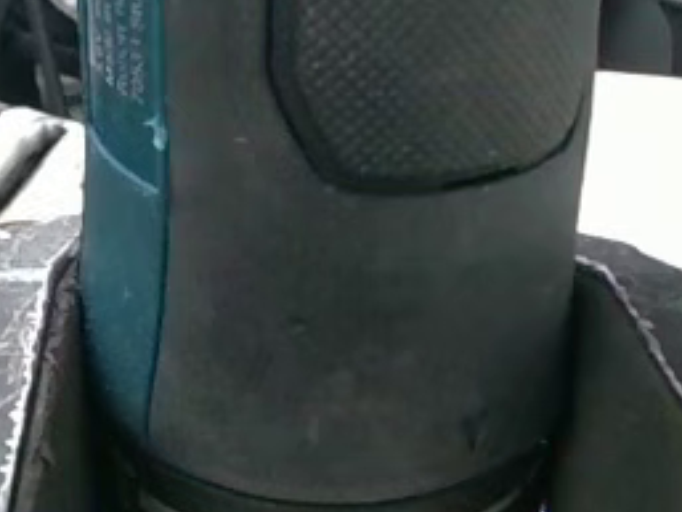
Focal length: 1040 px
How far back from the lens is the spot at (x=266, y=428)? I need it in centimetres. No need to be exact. Approximately 7 cm.
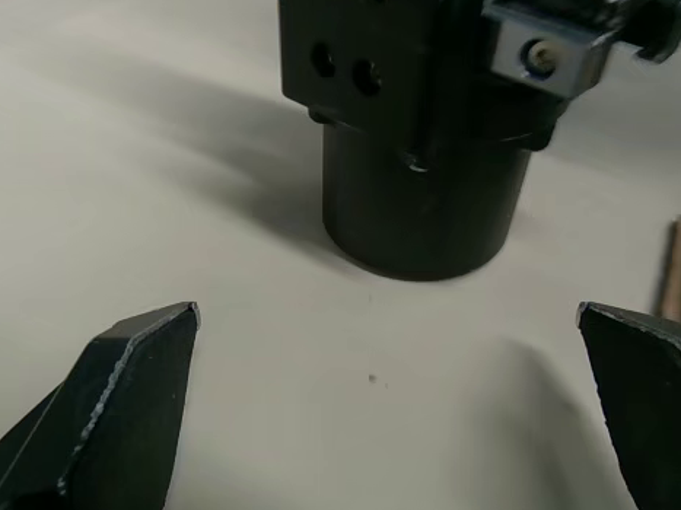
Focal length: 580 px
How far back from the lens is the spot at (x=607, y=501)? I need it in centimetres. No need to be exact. Approximately 9 cm.
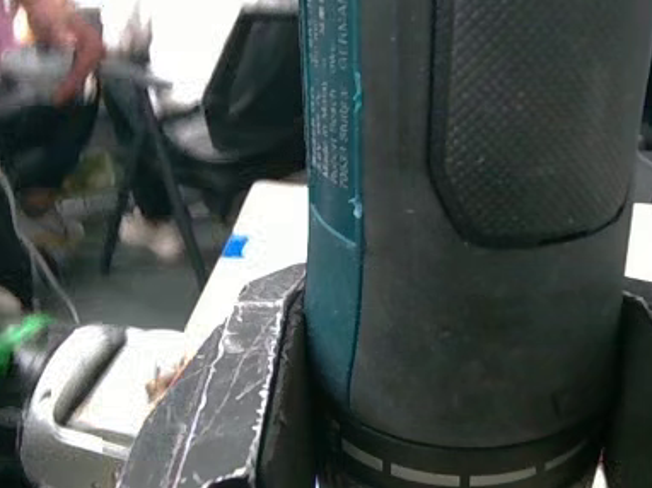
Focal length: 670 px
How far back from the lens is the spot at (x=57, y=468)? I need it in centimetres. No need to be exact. Approximately 24 cm.
